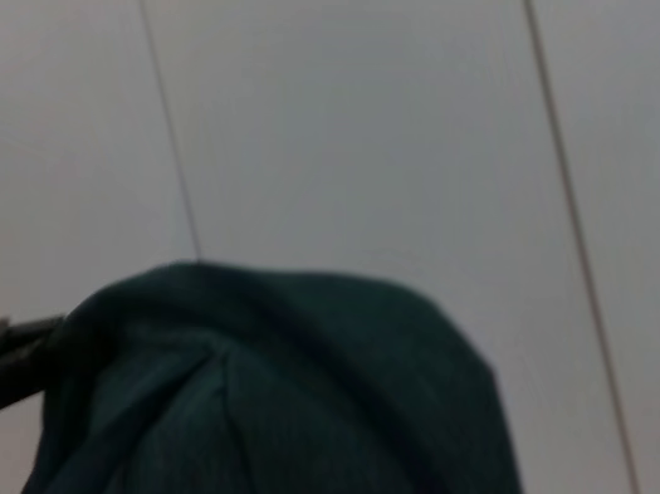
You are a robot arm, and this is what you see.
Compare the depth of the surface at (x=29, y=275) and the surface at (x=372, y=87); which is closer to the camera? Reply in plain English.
The surface at (x=372, y=87) sits closer.
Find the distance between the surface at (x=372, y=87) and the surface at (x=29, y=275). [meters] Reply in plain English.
approx 0.509 metres
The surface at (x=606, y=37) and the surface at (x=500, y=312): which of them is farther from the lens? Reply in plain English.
The surface at (x=500, y=312), by depth.
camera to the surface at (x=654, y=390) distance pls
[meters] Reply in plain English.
It's about 0.433 metres away.
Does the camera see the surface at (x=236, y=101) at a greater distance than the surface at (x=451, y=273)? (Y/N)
Y.
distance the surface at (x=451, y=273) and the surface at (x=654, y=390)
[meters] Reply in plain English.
Close to 0.139 metres.
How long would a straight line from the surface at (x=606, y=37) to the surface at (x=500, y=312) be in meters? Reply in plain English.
Estimated: 0.177 metres.
